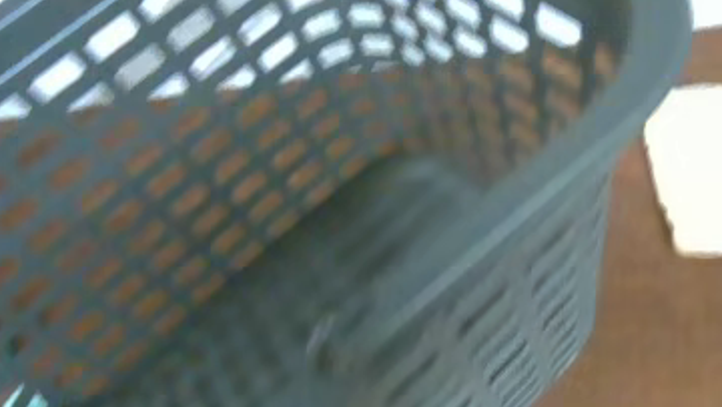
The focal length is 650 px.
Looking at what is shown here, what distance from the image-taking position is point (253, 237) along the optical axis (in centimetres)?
52.5

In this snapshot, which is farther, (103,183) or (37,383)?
(37,383)

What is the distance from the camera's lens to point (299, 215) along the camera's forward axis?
54.0 cm

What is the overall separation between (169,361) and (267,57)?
0.796ft

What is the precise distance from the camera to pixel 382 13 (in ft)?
1.302

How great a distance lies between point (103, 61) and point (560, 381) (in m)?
0.338

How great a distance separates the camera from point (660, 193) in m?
0.458

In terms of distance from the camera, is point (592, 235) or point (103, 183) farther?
point (103, 183)

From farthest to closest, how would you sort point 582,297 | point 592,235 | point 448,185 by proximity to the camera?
point 448,185 > point 582,297 > point 592,235

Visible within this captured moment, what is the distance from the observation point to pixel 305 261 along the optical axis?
1.709 feet

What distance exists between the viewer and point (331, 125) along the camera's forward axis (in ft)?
1.574

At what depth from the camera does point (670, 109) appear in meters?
0.493

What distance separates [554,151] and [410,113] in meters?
0.283

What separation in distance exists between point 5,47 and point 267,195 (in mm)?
202

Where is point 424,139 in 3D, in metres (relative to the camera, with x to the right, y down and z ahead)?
(0.047, -0.047, 0.478)

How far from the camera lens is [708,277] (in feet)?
1.363

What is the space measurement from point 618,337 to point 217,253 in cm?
30.1

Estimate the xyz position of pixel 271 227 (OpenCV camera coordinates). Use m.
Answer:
(-0.068, 0.020, 0.531)

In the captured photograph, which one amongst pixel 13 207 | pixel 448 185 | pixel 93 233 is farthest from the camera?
pixel 448 185

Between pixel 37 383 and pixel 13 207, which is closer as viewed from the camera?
pixel 13 207

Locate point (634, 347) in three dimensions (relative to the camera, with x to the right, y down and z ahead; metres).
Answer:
(0.183, 0.097, 0.410)

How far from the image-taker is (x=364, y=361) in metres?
0.179

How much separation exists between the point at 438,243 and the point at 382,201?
34.2 cm
